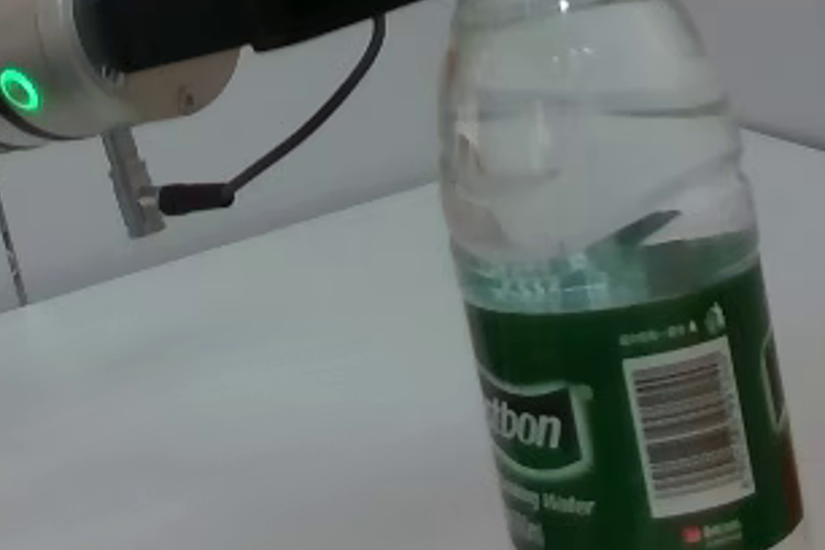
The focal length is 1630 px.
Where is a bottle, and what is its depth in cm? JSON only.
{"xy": [597, 195], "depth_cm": 33.7}
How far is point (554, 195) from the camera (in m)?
0.340
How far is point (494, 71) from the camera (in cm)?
34.6
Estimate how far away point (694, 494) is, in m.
0.340
